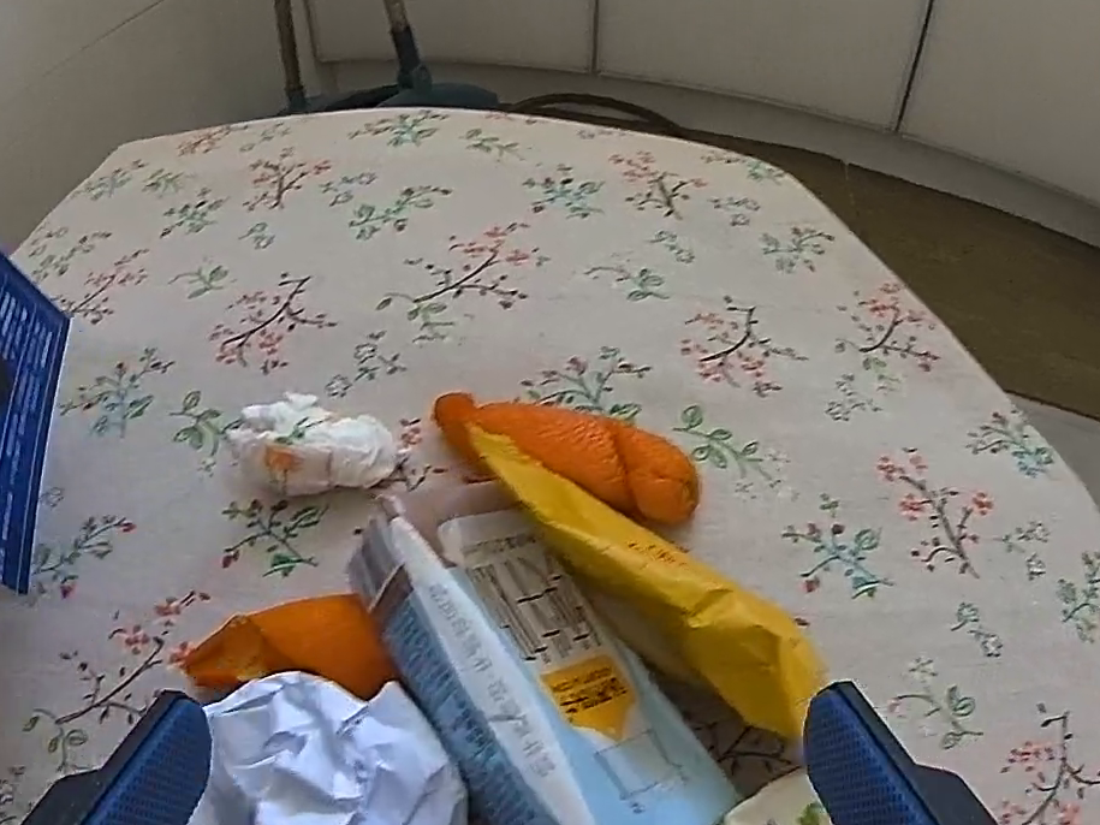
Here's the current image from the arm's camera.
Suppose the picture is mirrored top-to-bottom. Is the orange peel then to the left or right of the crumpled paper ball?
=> right
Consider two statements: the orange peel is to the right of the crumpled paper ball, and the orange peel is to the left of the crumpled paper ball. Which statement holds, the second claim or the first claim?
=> the first claim
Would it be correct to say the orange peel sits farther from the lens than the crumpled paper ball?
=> yes
